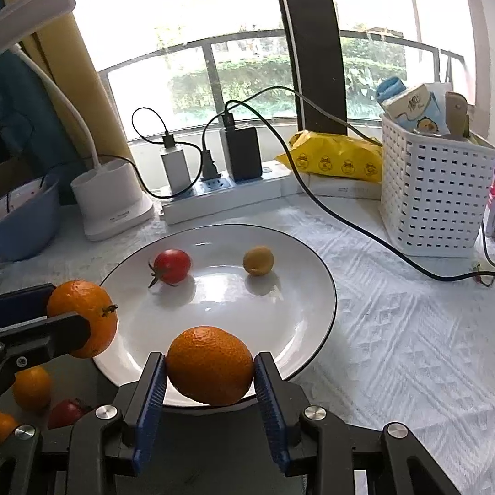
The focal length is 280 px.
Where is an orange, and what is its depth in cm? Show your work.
Position in the image: (209, 365)
Endpoints: (169, 349), (251, 381)
Size in pixels = sqrt((251 - 169)^2 + (381 - 349)^2) = 88 px
Physical size: about 3.6 cm
Depth = focal length * physical size / size in pixels = 280 * 3.6 / 88 = 11.5 cm
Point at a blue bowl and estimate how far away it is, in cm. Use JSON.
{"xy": [26, 230], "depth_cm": 31.6}
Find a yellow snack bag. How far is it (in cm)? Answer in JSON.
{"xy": [326, 154], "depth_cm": 28.7}
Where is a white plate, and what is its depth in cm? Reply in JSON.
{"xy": [283, 313], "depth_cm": 19.5}
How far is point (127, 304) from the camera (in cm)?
22.4
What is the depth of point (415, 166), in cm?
16.1
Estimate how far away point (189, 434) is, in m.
0.15
